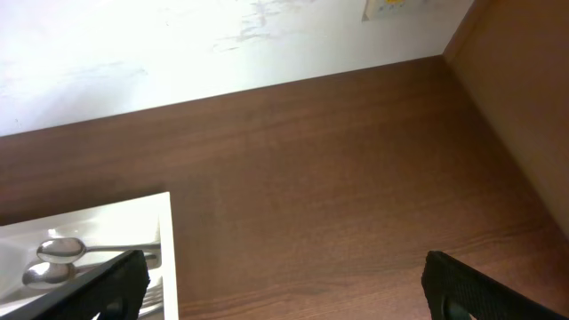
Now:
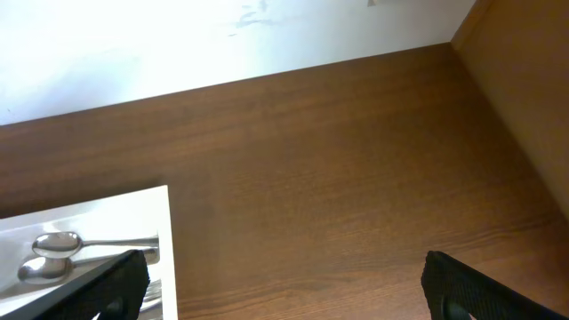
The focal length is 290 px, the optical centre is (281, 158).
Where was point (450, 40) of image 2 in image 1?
[442, 53]
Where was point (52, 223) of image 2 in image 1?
[56, 229]
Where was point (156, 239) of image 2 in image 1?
[157, 245]
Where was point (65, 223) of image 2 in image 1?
[69, 229]
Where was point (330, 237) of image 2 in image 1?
[327, 243]
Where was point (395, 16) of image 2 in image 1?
[388, 30]
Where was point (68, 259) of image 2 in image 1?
[71, 264]
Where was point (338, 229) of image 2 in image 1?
[335, 235]
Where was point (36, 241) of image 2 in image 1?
[40, 246]
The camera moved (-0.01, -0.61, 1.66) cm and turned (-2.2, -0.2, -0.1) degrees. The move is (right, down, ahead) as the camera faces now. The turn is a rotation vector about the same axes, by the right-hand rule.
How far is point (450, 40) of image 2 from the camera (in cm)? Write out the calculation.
Match in image 1: (442, 53)
Lens distortion: small
Corrected for the turn = (442, 53) rotated by (2.2, 0.2, 0.1) degrees = (446, 40)
Shift in x = 446 - 450 = -4 px, too small to triangulate
Depth ≈ 64.0 cm
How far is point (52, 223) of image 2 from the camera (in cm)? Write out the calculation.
Match in image 1: (56, 229)
Lens distortion: small
Corrected for the turn = (56, 229) rotated by (2.2, 0.2, 0.1) degrees = (59, 217)
Shift in x = 59 - 52 = 7 px, too small to triangulate
Depth ≈ 42.9 cm
